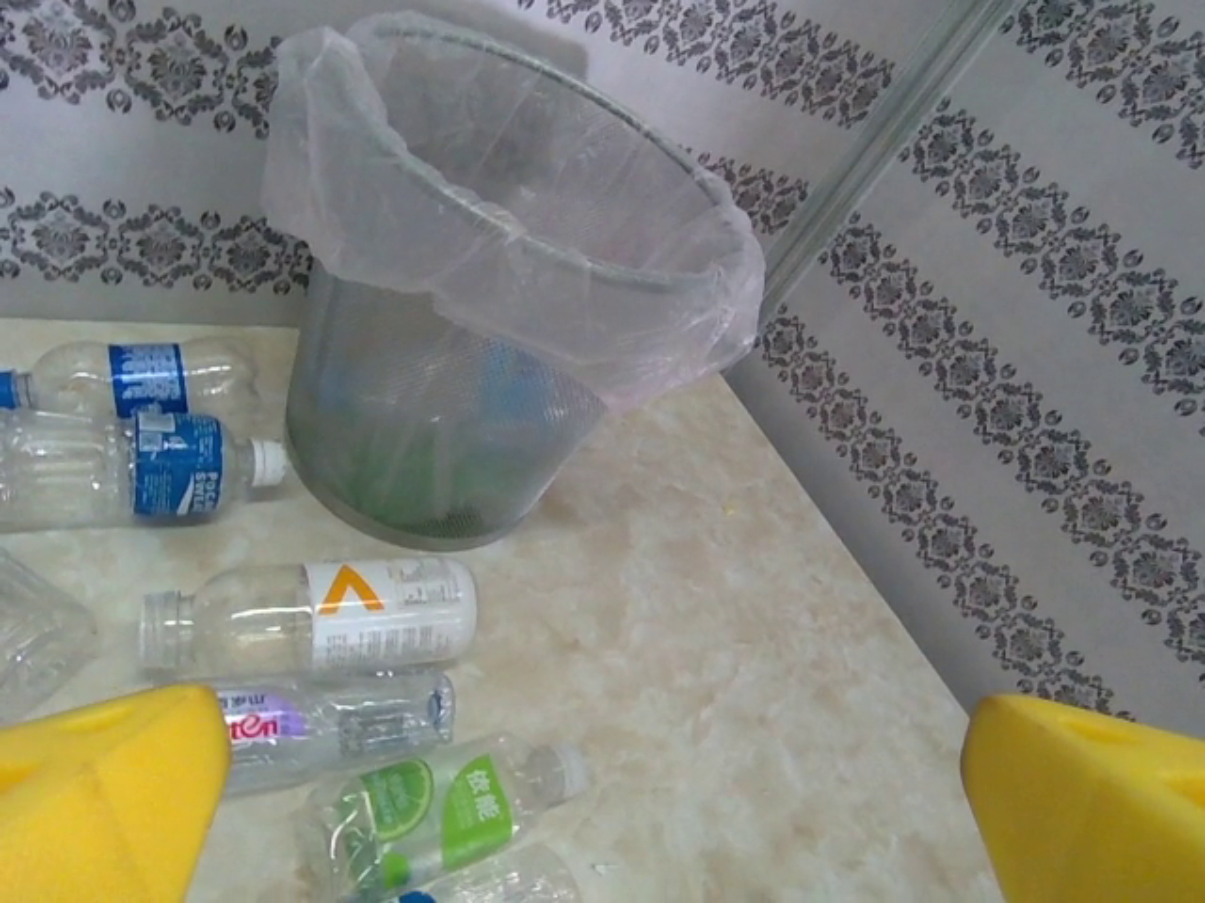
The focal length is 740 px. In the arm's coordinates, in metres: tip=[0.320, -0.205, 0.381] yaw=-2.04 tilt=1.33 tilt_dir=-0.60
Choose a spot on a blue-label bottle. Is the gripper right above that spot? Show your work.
Blue-label bottle: pixel (132, 467)
Where the gripper would land: below the picture
Offset right in the picture: about -0.147 m
Offset up in the picture: about 0.272 m
Picture right, in the arm's axes = (cos(yaw), sin(yaw)) = (cos(-2.04), sin(-2.04)) = (-0.452, -0.892)
Picture up, in the arm's axes = (-sin(yaw), cos(yaw)) = (0.892, -0.452)
Move = offset right * picture right + offset up * picture up = -0.147 * (-0.452, -0.892) + 0.272 * (0.892, -0.452) = (0.309, 0.008) m
Target = tip + move = (0.320, -0.205) + (0.309, 0.008) = (0.629, -0.197) m
Distance to move = sqrt(0.309^2 + 0.008^2) = 0.309 m
Lined up (within 0.02 m)? 0.309 >= 0.02, so no
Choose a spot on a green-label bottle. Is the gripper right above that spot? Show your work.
Green-label bottle: pixel (422, 809)
Where the gripper would land: below the picture
Offset right in the picture: about 0.060 m
Offset up in the picture: about 0.113 m
Picture right, in the arm's axes = (cos(yaw), sin(yaw)) = (cos(-2.04), sin(-2.04)) = (-0.452, -0.892)
Picture up, in the arm's axes = (-sin(yaw), cos(yaw)) = (0.892, -0.452)
Move = offset right * picture right + offset up * picture up = 0.060 * (-0.452, -0.892) + 0.113 * (0.892, -0.452) = (0.074, -0.105) m
Target = tip + move = (0.320, -0.205) + (0.074, -0.105) = (0.394, -0.310) m
Distance to move = sqrt(0.074^2 + (-0.105)^2) = 0.128 m
Lined up (within 0.02 m)? 0.128 >= 0.02, so no
